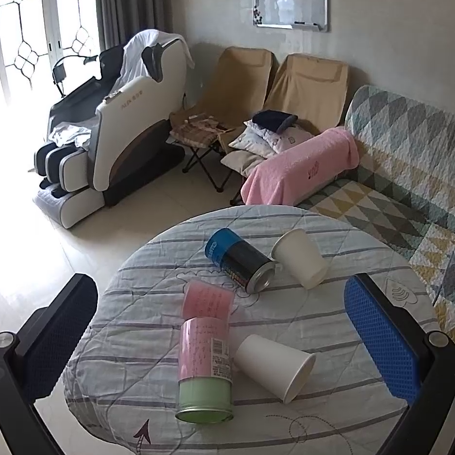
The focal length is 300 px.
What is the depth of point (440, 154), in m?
1.05
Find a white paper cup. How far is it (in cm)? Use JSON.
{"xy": [275, 366], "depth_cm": 30.1}
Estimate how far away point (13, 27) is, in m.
1.85
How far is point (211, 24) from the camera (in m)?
2.17
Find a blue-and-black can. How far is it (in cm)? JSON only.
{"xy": [240, 261], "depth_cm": 46.0}
